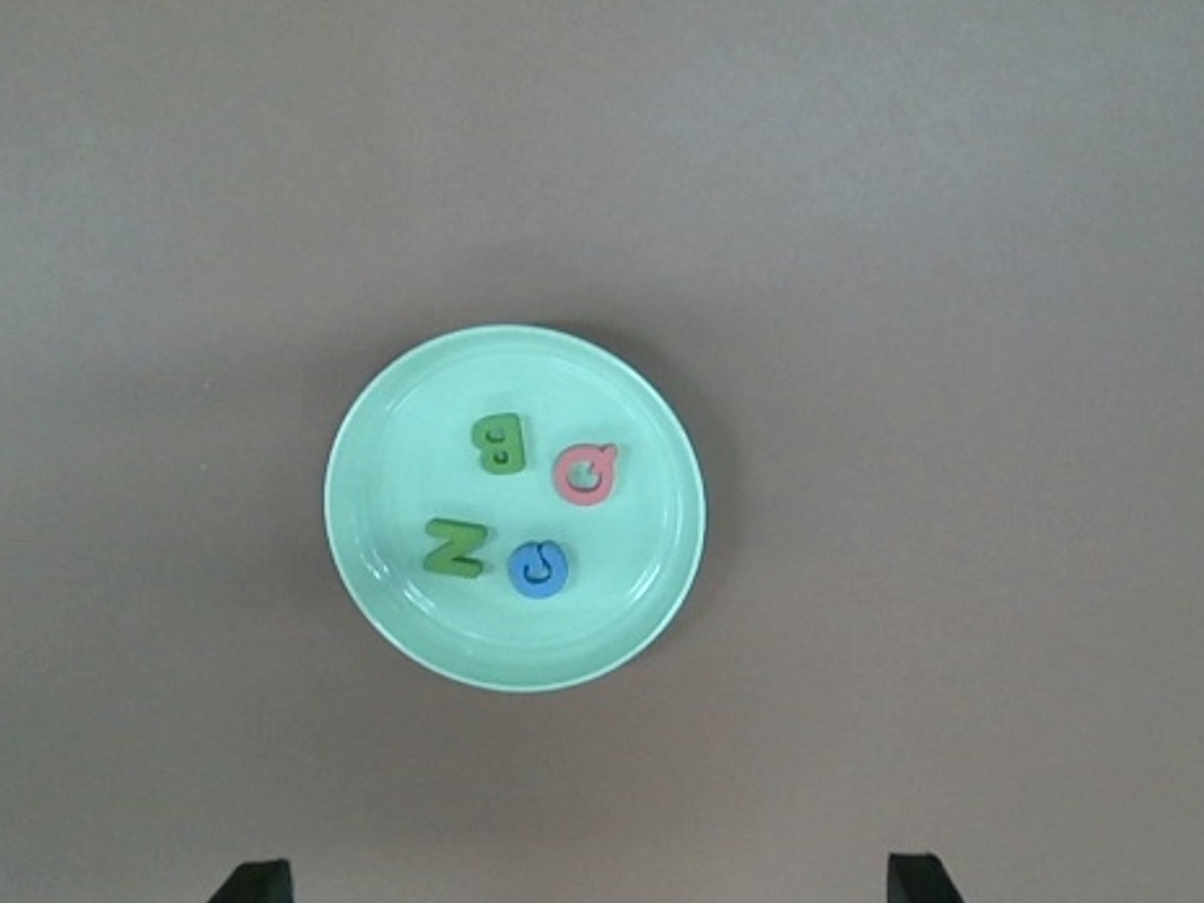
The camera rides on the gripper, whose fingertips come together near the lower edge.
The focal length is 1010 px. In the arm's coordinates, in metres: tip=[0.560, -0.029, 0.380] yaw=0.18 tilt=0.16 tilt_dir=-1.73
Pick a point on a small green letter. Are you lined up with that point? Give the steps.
Small green letter: at (499, 434)
Where the gripper would land: (667, 437)
Error right in the picture ~ -0.089 m
Error up in the picture ~ -0.002 m
Picture right, in the arm's axes = (cos(yaw), sin(yaw)) = (cos(0.18), sin(0.18)) = (0.984, 0.179)
Picture up, in the arm's axes = (-sin(yaw), cos(yaw)) = (-0.179, 0.984)
Move = error right * picture right + error up * picture up = -0.089 * (0.984, 0.179) + (-0.002) * (-0.179, 0.984) = (-0.087, -0.018) m
New position = tip + move = (0.560, -0.029) + (-0.087, -0.018) = (0.473, -0.047) m
Distance to move = sqrt((-0.087)**2 + (-0.018)**2) = 0.089 m
Lined up (within 0.02 m)? 0.089 >= 0.02, so no
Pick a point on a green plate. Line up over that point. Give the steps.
Green plate: at (515, 486)
Where the gripper would land: (667, 437)
Error right in the picture ~ -0.082 m
Error up in the picture ~ -0.030 m
Picture right, in the arm's axes = (cos(yaw), sin(yaw)) = (cos(0.18), sin(0.18)) = (0.984, 0.179)
Picture up, in the arm's axes = (-sin(yaw), cos(yaw)) = (-0.179, 0.984)
Move = error right * picture right + error up * picture up = -0.082 * (0.984, 0.179) + (-0.030) * (-0.179, 0.984) = (-0.075, -0.044) m
New position = tip + move = (0.560, -0.029) + (-0.075, -0.044) = (0.485, -0.073) m
Distance to move = sqrt((-0.075)**2 + (-0.044)**2) = 0.087 m
Lined up to begin with (within 0.02 m)? 0.087 >= 0.02, so no
